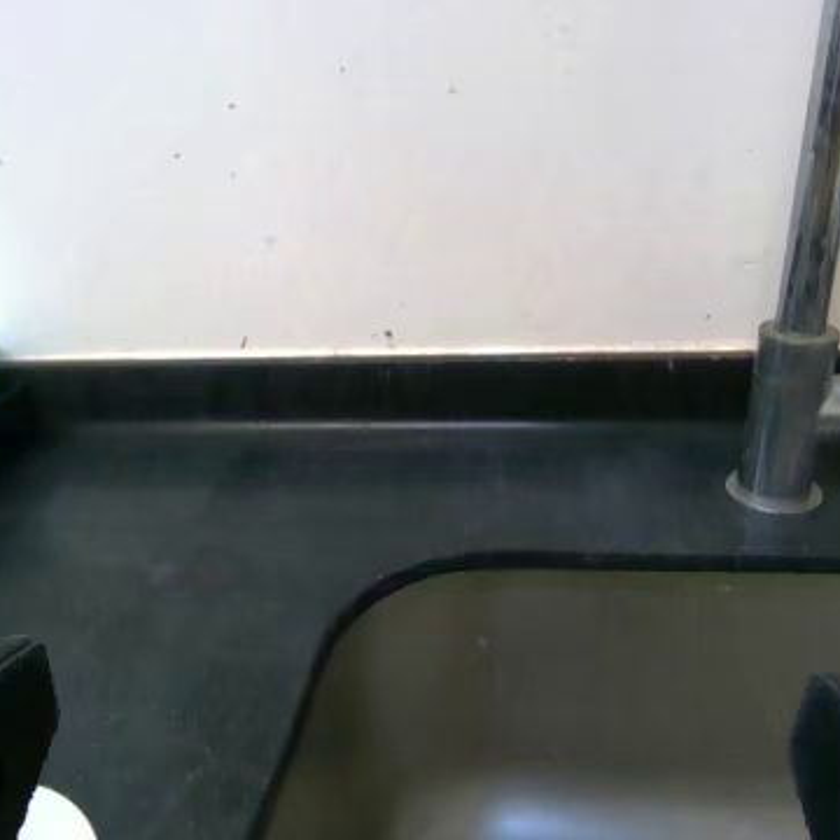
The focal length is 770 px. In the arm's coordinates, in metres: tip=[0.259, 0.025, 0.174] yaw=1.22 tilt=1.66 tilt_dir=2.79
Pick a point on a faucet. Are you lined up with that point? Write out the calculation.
Faucet: pixel (808, 404)
Going straight down, the gripper lands: below the image
Offset right in the image ≈ 0.150 m
Offset up in the image ≈ 0.255 m
Image right, in the arm's axes = (cos(yaw), sin(yaw)) = (cos(1.22), sin(1.22)) = (0.344, 0.939)
Image up, in the arm's axes = (-sin(yaw), cos(yaw)) = (-0.939, 0.344)
Move = offset right × image right + offset up × image up = 0.150 × (0.344, 0.939) + 0.255 × (-0.939, 0.344) = (-0.188, 0.229) m
Target = tip + move = (0.259, 0.025) + (-0.188, 0.229) = (0.071, 0.254) m
Distance to move = √((-0.188)² + 0.229²) = 0.296 m
Lined up (within 0.02 m)? 0.296 ≥ 0.02, so no
